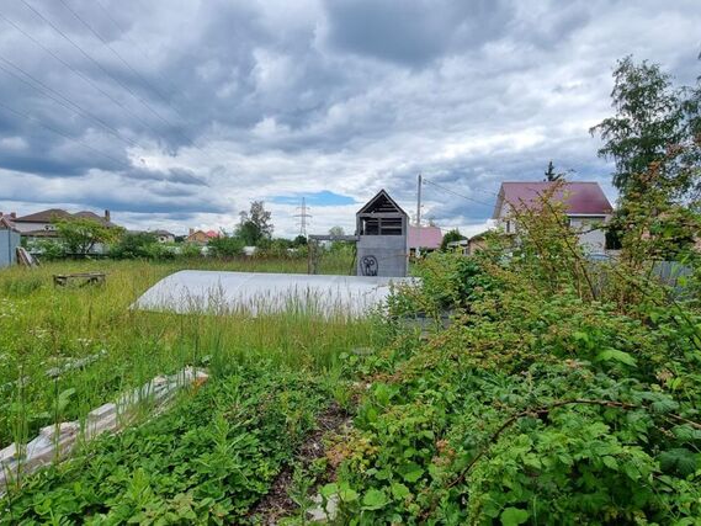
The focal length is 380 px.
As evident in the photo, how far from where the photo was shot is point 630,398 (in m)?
1.17

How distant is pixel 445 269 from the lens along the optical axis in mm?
4212

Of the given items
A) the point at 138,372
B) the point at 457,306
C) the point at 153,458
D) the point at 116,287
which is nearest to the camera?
the point at 153,458

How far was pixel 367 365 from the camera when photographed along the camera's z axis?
2.86 meters

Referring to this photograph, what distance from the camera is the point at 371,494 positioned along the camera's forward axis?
1.39 m

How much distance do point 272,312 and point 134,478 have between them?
3105 millimetres

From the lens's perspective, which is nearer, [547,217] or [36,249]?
[547,217]

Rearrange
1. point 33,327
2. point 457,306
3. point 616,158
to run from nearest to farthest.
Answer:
point 457,306 < point 33,327 < point 616,158

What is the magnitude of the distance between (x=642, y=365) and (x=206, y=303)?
521 cm

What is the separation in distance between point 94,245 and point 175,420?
2482cm

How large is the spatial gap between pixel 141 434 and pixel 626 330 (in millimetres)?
2470

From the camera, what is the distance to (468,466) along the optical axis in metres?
1.22

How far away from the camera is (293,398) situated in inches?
99.2

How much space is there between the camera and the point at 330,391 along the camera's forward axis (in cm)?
275

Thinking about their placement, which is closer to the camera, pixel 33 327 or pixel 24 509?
pixel 24 509

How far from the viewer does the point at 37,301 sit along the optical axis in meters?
6.03

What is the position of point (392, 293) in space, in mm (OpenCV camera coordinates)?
(474, 352, 4267)

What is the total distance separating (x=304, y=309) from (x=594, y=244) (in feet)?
10.2

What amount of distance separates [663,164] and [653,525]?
222 cm

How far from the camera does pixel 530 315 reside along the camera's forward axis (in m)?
2.03

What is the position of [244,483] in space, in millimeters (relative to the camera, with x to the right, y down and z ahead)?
(-480, 999, 1694)

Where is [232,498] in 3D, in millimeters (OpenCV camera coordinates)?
(-527, 1048, 1664)

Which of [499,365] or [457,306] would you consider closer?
[499,365]
